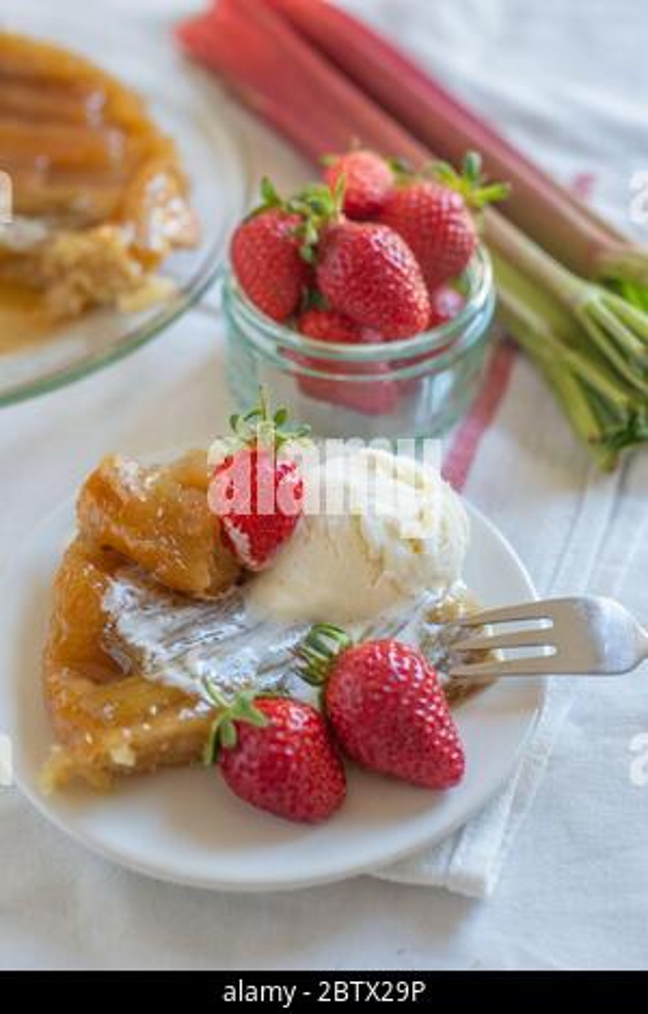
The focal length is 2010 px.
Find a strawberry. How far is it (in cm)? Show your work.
Position in the image: (258, 487)
Edges: (251, 569), (262, 398)
Span in the image = √((262 − 251)² + (569 − 398)²) = 171 px
Physical span ≈ 4.8 cm
Depth = focal length × physical span / span in the image = 2010 × 4.8 / 171 = 56.4 cm
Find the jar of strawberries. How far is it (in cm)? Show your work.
Position in the image: (361, 303)
Edges: (266, 182), (430, 435)
Span in the image = √((430 − 266)² + (435 − 182)²) = 302 px
Physical span ≈ 9.8 cm
Depth = focal length × physical span / span in the image = 2010 × 9.8 / 302 = 65.2 cm
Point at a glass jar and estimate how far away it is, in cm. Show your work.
Position in the image: (363, 368)
Edges: (227, 372), (484, 364)
Span in the image = √((484 − 227)² + (372 − 364)²) = 257 px
Physical span ≈ 8.4 cm
Depth = focal length × physical span / span in the image = 2010 × 8.4 / 257 = 65.7 cm
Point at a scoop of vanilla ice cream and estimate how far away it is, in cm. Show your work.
Position in the image: (366, 541)
Edges: (253, 608), (452, 491)
Span in the image = √((452 − 253)² + (608 − 491)²) = 231 px
Physical span ≈ 6.5 cm
Depth = focal length × physical span / span in the image = 2010 × 6.5 / 231 = 56.6 cm
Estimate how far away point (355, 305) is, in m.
0.633
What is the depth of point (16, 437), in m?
0.670
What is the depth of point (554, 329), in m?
0.702
